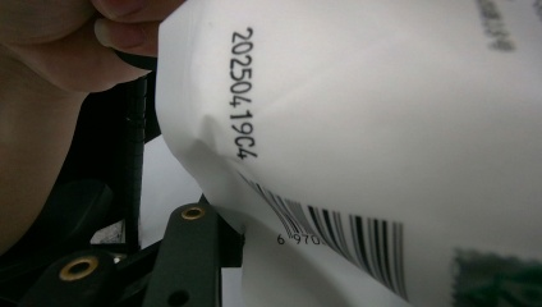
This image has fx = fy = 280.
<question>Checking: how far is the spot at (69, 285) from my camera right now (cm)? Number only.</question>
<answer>6.1</answer>
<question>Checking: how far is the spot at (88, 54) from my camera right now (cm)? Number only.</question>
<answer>10.2</answer>
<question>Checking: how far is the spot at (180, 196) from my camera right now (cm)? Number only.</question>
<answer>27.5</answer>
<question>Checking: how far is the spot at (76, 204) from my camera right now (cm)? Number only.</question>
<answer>28.8</answer>
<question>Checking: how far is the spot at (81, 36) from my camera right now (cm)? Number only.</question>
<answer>9.8</answer>
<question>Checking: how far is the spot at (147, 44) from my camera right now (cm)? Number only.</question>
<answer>9.5</answer>
